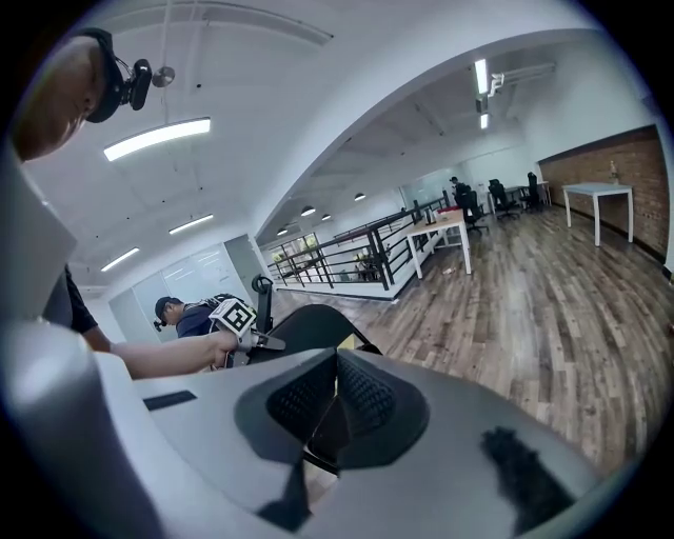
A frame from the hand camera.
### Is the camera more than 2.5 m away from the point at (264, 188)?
yes

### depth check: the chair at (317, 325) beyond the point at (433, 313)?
no

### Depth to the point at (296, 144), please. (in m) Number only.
2.05

